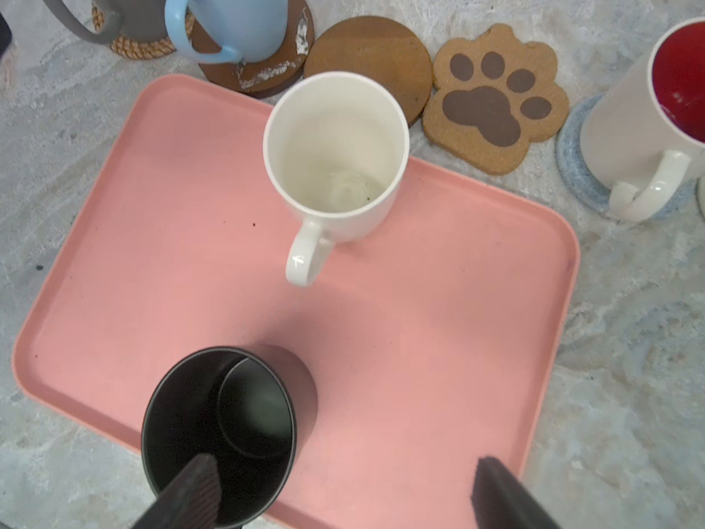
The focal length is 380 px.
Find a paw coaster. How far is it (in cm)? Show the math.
Position in the image: (497, 108)
Opposite edges: (433, 61), (556, 131)
Size in pixels = √((556 − 433)² + (131 − 61)²) = 142 px
Physical size ≈ 11.6 cm
Depth = focal length × physical size ÷ size in pixels = 380 × 11.6 ÷ 142 = 31.0 cm
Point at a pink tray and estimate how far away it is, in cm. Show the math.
Position in the image: (425, 324)
Opposite edges: (83, 207), (535, 424)
Size in pixels = √((535 − 83)² + (424 − 207)²) = 501 px
Physical size ≈ 38.2 cm
Depth = focal length × physical size ÷ size in pixels = 380 × 38.2 ÷ 501 = 29.0 cm
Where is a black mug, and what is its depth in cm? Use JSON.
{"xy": [231, 407], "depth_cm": 28.3}
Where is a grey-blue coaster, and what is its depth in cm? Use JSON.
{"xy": [581, 182], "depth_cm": 30.5}
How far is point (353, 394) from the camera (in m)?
0.286
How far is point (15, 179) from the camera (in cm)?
33.6
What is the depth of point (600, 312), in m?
0.291
